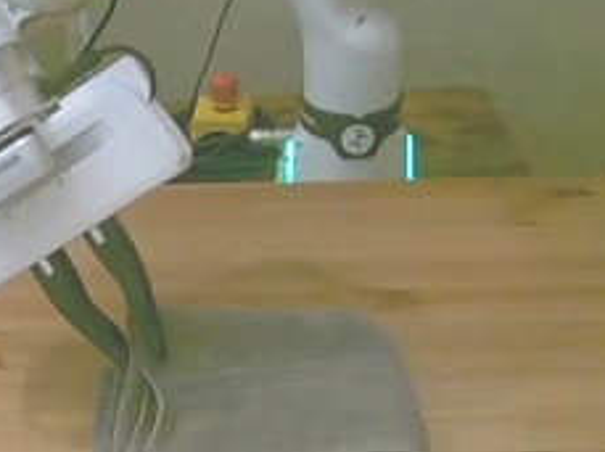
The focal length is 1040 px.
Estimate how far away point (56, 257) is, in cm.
69.0
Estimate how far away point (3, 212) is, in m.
0.677
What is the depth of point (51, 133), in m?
0.657
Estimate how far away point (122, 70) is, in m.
0.653
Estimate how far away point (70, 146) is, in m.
0.660
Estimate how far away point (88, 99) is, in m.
0.647
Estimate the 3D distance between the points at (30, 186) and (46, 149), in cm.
2.6
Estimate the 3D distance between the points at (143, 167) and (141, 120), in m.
0.030
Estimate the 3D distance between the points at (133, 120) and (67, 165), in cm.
5.3
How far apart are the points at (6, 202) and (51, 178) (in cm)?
3.5
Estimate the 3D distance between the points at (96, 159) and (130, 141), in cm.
2.6
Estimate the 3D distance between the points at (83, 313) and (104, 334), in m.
0.020
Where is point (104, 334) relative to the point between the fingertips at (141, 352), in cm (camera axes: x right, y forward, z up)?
-2.4, -0.5, 1.3
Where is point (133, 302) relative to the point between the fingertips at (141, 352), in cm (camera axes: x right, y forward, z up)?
-0.4, -1.9, 3.4
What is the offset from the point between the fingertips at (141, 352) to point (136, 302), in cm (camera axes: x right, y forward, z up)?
-0.2, -2.0, 3.4
